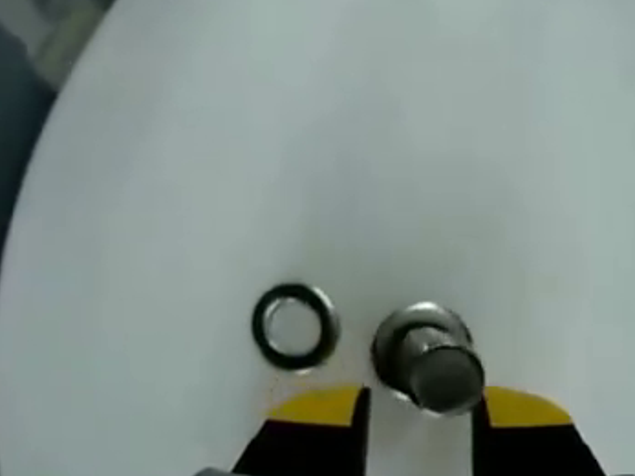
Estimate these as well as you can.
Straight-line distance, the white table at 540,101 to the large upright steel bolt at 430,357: 13.5 cm.
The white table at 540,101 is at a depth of 14.7 cm.
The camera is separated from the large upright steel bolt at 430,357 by 7.8 cm.
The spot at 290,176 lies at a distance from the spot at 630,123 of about 16.4 cm.
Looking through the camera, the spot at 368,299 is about 14.5 cm away.
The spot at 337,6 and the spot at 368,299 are 14.4 cm apart.
